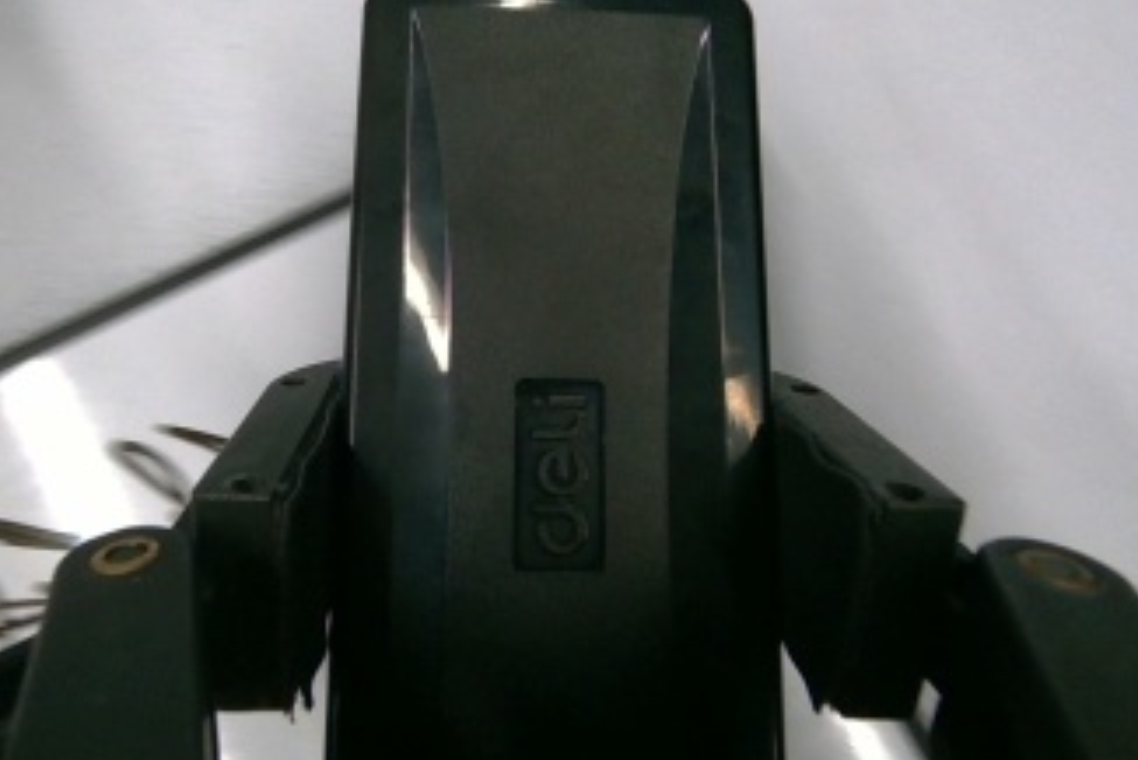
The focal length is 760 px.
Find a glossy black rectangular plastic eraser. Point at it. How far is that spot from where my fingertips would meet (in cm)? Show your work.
Where the fingertips would meet: pixel (521, 404), depth ≈ 11.2 cm
Glossy black rectangular plastic eraser: pixel (558, 607), depth ≈ 7.5 cm
Forward = object depth − fingertip depth = 7.5 − 11.2 = -3.7 cm
Right of the fingertips ≈ 0.1 cm
Down from the fingertips ≈ 1.8 cm
Straight-line distance = √(forward² + right² + down²) = √((-3.7)² + 0.1² + 1.8²) = 4.1 cm
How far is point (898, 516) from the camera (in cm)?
6.1
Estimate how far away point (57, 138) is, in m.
0.12
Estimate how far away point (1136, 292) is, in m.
0.13
